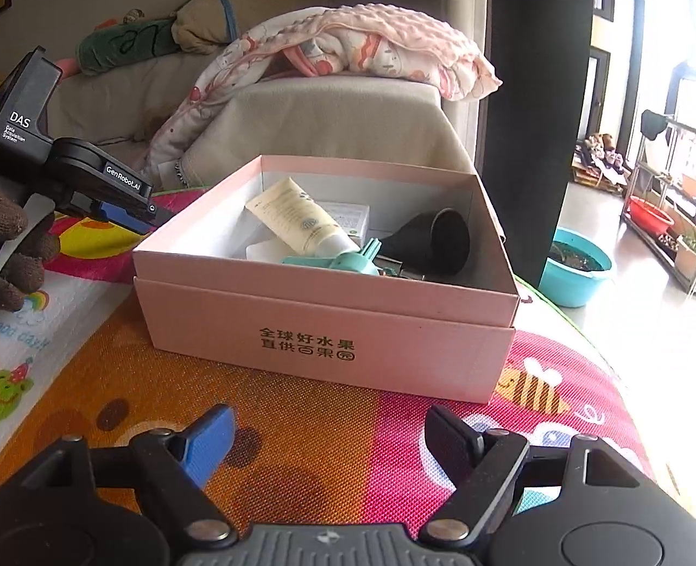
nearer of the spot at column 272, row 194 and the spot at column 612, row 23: the spot at column 272, row 194
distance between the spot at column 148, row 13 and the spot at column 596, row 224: 94.8 inches
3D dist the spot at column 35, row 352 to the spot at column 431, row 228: 11.7 inches
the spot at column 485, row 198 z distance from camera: 11.0 inches
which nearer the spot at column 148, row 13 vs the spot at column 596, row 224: the spot at column 148, row 13
